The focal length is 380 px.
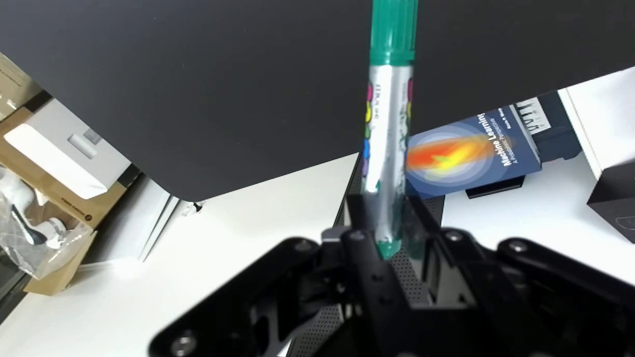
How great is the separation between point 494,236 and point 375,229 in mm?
681

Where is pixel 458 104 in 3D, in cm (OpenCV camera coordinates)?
(14.1, -7.4, 38.3)

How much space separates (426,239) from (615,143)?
61.6 cm

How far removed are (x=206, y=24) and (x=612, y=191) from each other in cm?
61.2

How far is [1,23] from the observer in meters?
0.513

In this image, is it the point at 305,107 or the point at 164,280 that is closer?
the point at 305,107

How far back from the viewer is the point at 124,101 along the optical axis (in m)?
0.555

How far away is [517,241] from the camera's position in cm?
12.2

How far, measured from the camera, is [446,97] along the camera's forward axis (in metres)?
0.381

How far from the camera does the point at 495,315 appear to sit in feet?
0.275

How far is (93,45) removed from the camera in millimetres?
492

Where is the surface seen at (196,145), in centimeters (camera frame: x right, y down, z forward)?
(-18.3, -5.0, 57.6)

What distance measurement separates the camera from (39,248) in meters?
2.087

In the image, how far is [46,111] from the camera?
1306 millimetres

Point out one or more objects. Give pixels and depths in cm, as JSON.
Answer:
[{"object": "green-capped marker", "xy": [391, 107], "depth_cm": 15.6}, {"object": "cardboard box", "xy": [61, 196], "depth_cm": 164.3}, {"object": "Machine Learning book", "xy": [502, 159], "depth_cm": 70.5}, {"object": "black box", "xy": [622, 196], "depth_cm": 55.0}, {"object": "white-and-grey appliance", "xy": [97, 167], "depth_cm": 139.2}]

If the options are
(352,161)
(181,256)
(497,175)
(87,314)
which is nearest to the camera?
(497,175)

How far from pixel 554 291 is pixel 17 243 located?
2606mm

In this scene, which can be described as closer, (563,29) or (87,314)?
(563,29)
